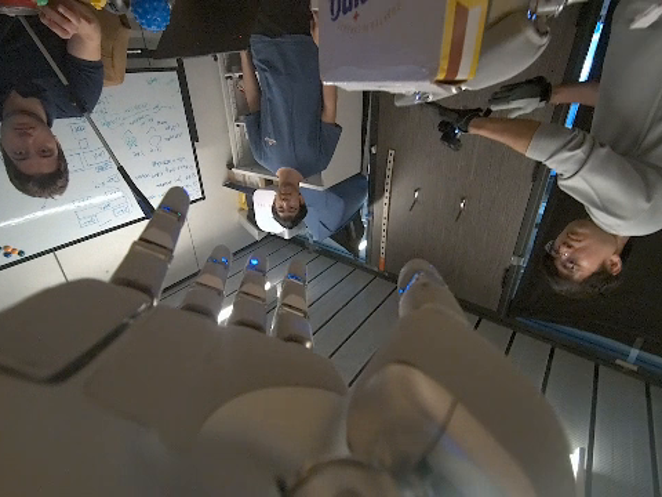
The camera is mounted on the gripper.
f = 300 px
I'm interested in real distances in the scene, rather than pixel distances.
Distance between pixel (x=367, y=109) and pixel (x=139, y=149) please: around 1.34 metres
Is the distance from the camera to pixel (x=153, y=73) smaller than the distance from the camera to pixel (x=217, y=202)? yes
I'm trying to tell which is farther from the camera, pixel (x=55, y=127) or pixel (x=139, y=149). pixel (x=139, y=149)
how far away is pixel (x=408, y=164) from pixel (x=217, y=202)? around 1.52 metres
